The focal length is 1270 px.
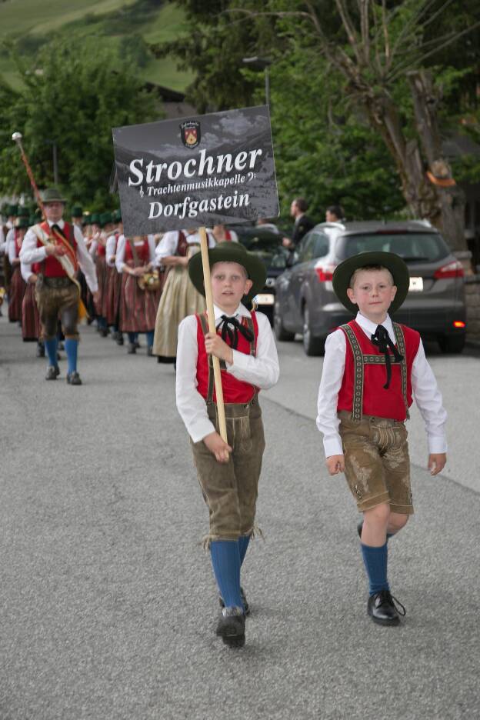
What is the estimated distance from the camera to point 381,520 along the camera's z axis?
457 cm

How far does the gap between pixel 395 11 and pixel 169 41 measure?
14.6 metres

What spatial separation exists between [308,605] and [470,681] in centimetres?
103

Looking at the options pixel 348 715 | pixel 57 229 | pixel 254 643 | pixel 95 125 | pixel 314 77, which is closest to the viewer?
pixel 348 715

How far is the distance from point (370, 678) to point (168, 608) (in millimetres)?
1095

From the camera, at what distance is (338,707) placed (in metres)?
3.72

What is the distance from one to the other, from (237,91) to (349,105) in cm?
1221

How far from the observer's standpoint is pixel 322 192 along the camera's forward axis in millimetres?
26297

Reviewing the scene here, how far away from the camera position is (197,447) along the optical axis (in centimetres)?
452

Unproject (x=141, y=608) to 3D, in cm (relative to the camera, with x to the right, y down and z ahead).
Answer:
(-37, 94, 483)

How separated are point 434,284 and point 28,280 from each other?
4.78m

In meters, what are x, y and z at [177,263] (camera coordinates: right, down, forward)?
(-0.64, -0.99, 13.11)

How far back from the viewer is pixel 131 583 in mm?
5199

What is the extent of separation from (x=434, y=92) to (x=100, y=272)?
6504mm

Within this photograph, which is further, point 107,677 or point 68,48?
point 68,48

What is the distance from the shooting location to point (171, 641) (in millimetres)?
4398

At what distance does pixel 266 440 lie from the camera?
9070mm

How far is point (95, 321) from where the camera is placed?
26.7 metres

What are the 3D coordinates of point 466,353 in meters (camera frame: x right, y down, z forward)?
(2.77, -0.08, 15.61)

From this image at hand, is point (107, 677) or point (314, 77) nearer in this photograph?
point (107, 677)

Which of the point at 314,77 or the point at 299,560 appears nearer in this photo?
the point at 299,560

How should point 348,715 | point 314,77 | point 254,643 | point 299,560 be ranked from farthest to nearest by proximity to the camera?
1. point 314,77
2. point 299,560
3. point 254,643
4. point 348,715

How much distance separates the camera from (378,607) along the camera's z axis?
4.57 metres
